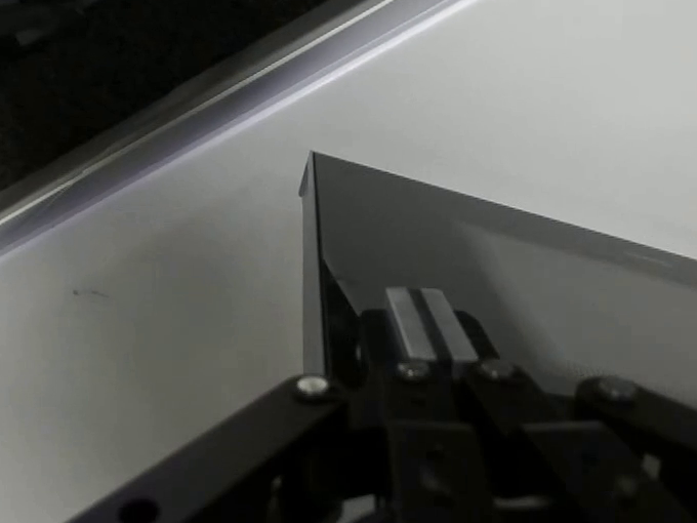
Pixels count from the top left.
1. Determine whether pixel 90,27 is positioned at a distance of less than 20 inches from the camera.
No.
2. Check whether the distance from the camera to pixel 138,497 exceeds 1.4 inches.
Yes.
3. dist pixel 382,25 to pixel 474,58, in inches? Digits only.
4.2
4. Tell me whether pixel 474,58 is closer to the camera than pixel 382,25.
Yes.
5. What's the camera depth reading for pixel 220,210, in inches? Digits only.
15.3
